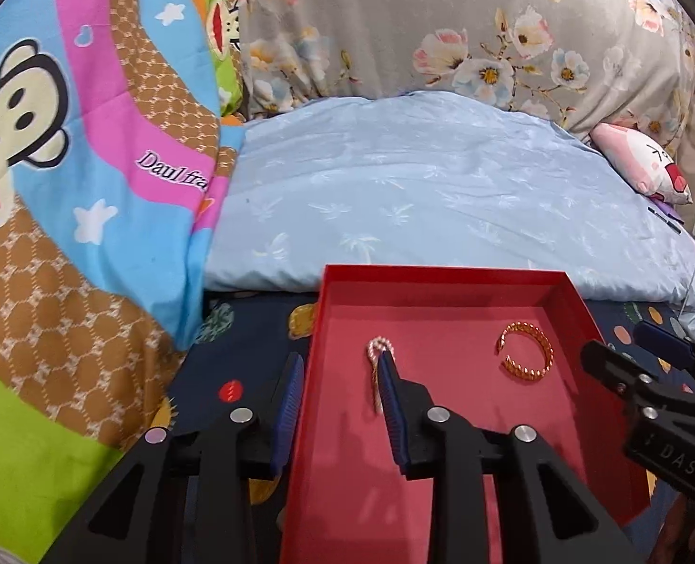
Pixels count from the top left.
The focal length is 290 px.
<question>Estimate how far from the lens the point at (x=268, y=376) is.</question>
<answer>Approximately 222 millimeters.</answer>
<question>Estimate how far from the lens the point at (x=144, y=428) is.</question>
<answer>Approximately 180 millimeters.</answer>
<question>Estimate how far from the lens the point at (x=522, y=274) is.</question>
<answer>Approximately 239 millimeters.</answer>
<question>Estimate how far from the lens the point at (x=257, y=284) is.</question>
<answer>Approximately 267 millimeters.</answer>
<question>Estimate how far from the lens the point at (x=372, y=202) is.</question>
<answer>Approximately 348 millimeters.</answer>
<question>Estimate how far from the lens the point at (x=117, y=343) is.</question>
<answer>Approximately 192 millimeters.</answer>
